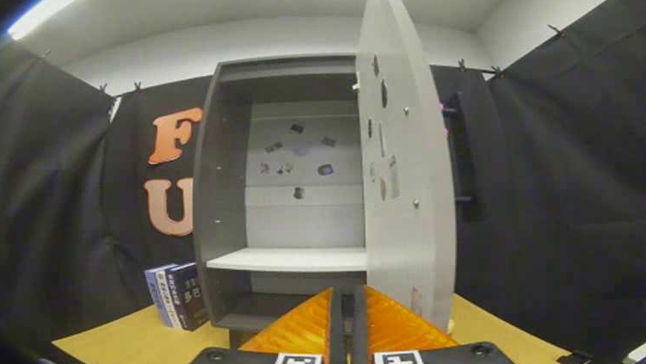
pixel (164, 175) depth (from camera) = 1.09 m
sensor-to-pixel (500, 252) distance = 1.04 m
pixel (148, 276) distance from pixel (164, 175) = 0.59 m
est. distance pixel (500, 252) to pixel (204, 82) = 1.61 m
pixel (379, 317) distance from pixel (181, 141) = 1.22 m
